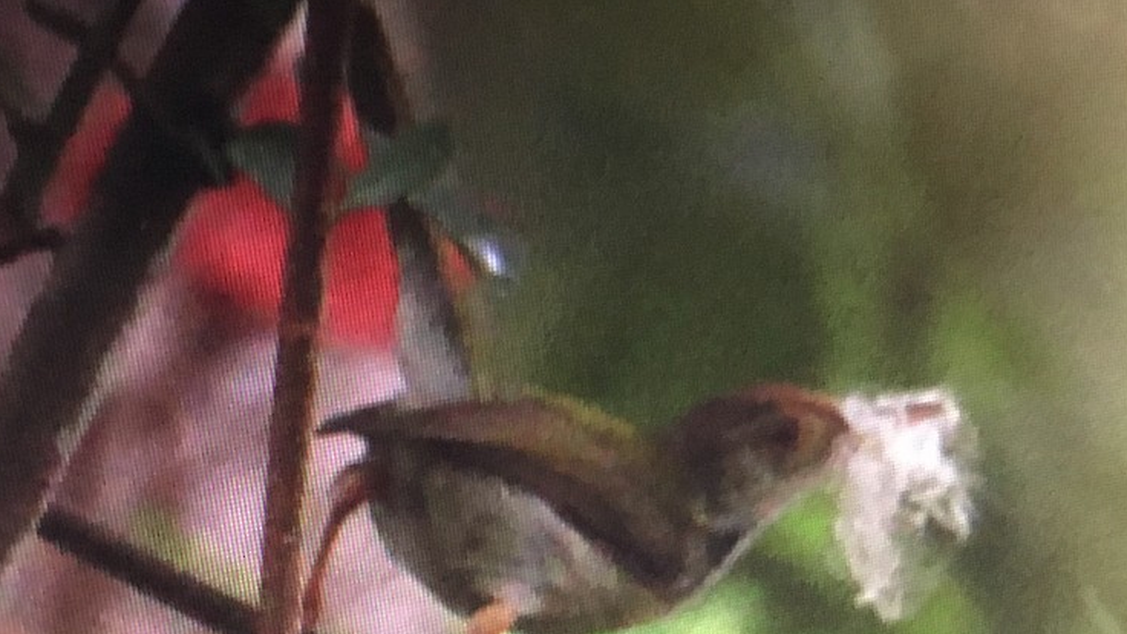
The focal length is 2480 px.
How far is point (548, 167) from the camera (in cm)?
37.5
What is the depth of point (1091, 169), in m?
0.389
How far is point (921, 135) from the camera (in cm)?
38.6
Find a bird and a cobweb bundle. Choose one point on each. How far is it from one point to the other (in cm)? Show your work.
Bird: at (555, 490), depth ≈ 37.5 cm
Cobweb bundle: at (902, 493), depth ≈ 38.8 cm
Gap across the image ≈ 5.4 cm
Depth gap = 38.8 - 37.5 = 1.3 cm
Distance = sqrt(gap across the image^2 + depth gap^2) = sqrt(5.4^2 + 1.3^2) = 5.6 cm
